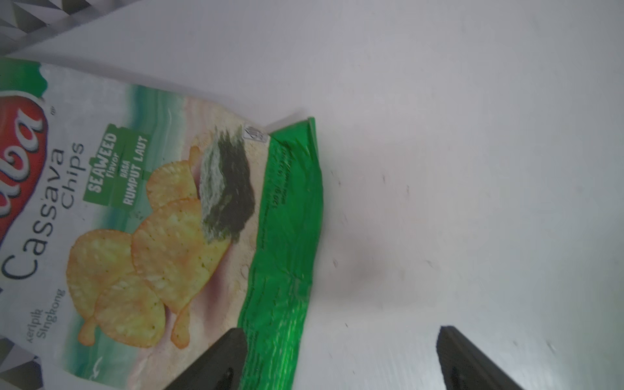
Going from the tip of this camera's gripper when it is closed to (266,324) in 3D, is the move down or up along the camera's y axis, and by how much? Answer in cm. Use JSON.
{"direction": "down", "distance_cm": 2.4}

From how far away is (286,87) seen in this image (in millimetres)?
160

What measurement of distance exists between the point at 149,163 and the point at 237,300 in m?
0.105

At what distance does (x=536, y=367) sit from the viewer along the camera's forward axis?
128 mm

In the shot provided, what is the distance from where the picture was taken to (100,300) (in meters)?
0.146

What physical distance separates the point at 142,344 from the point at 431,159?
8.84 inches

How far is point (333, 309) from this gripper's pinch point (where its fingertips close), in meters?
0.056

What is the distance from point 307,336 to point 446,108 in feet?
0.559

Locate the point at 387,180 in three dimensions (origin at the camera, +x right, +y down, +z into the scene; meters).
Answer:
(0.043, -0.014, 0.146)

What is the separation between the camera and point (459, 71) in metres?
0.143

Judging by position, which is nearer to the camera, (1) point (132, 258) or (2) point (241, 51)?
(1) point (132, 258)

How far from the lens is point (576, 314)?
0.410 feet

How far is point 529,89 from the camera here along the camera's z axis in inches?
5.34

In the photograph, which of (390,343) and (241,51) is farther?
(241,51)

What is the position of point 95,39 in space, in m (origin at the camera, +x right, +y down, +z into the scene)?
(-0.197, -0.132, 0.189)

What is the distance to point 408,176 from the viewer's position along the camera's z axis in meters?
0.144

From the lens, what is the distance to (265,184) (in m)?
0.147

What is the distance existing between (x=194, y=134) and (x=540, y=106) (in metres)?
0.224

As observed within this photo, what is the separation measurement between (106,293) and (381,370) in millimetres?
189

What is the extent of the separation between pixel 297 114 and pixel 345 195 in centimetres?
6.5

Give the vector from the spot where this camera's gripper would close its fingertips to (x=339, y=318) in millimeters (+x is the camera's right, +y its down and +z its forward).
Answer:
(11, 23, 52)

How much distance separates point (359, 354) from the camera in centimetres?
14.5

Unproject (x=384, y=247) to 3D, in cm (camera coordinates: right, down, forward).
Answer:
(4.1, 2.8, 14.5)

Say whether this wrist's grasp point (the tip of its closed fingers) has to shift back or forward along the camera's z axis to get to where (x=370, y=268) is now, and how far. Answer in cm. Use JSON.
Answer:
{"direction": "forward", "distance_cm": 5.1}

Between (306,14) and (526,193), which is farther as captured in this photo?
(306,14)
